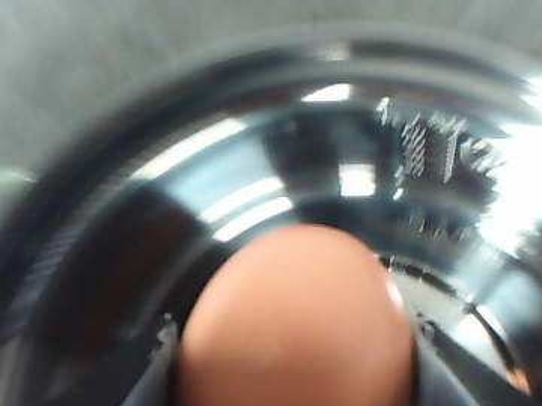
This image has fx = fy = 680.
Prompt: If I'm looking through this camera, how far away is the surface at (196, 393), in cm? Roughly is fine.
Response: 11 cm

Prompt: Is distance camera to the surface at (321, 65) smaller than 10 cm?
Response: nope

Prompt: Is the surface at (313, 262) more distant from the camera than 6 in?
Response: nope

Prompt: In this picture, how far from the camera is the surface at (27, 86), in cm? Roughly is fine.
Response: 39 cm

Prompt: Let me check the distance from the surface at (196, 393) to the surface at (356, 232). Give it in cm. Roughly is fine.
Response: 14 cm

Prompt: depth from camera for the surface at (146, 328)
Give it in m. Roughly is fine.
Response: 0.24 m

